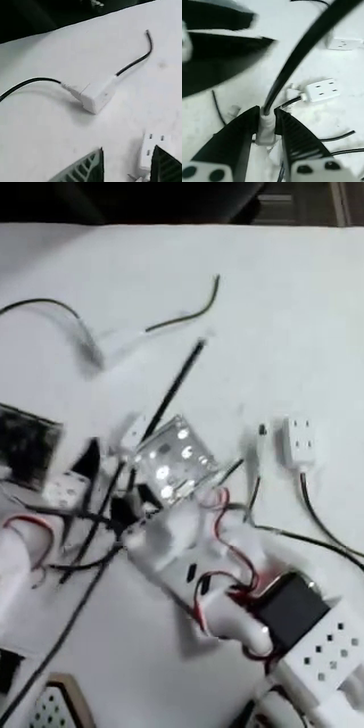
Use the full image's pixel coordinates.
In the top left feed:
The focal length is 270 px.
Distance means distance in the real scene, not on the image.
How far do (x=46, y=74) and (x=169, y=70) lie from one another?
144 mm

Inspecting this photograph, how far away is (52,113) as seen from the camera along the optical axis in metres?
0.30

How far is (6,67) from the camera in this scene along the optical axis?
34.7cm

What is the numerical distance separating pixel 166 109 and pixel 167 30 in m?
0.12

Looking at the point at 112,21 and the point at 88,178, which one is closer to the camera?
the point at 88,178

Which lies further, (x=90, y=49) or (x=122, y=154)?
(x=90, y=49)

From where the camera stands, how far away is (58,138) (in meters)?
0.28

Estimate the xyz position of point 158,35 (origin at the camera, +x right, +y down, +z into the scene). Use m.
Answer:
(0.086, -0.070, 0.345)

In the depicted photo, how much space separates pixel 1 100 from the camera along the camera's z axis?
0.32 m

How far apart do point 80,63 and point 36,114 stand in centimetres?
8.1

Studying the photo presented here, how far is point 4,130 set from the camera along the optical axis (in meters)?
0.29

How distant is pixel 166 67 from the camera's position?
31.3 cm

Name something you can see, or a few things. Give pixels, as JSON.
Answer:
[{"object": "small outlet", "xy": [151, 149]}]

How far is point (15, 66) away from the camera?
346mm

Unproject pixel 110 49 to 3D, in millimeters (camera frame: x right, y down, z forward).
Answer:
(24, -52, 339)

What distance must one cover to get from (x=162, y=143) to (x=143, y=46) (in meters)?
0.13

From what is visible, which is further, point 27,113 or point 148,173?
point 27,113

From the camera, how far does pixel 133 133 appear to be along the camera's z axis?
270 millimetres
